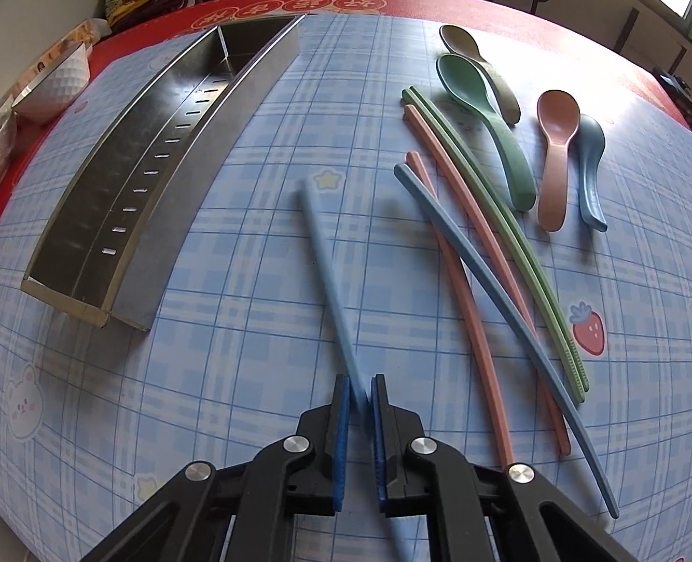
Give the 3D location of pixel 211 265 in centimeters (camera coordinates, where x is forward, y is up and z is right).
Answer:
(15.3, 0.9, -6.9)

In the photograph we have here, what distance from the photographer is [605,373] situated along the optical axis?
0.121 m

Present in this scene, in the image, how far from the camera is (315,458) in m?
0.072

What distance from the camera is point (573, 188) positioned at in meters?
0.169

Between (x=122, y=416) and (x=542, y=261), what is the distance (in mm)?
235

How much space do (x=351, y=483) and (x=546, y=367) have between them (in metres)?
0.097

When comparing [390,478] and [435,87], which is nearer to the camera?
[390,478]

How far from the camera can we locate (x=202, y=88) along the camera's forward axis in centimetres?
22.6

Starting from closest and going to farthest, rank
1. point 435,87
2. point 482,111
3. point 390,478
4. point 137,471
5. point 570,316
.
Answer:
point 390,478
point 137,471
point 570,316
point 482,111
point 435,87

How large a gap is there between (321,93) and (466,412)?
225 millimetres

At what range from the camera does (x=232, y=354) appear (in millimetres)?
135

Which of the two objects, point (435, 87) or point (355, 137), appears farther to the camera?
point (435, 87)

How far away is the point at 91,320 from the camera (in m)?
0.101

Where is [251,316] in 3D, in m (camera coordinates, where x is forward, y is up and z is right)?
(0.142, -0.016, -0.043)

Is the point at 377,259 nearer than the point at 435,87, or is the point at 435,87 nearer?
the point at 377,259

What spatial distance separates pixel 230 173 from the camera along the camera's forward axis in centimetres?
17.8

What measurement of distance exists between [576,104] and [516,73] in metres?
0.083

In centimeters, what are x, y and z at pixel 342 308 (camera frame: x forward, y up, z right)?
(14.1, -1.2, -0.2)

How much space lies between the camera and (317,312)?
0.141 meters

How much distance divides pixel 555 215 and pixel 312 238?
134 millimetres

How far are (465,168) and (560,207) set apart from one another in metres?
0.060

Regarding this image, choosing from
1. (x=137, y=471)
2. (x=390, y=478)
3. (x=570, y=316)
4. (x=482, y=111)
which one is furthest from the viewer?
(x=482, y=111)

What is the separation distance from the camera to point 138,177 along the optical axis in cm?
18.5
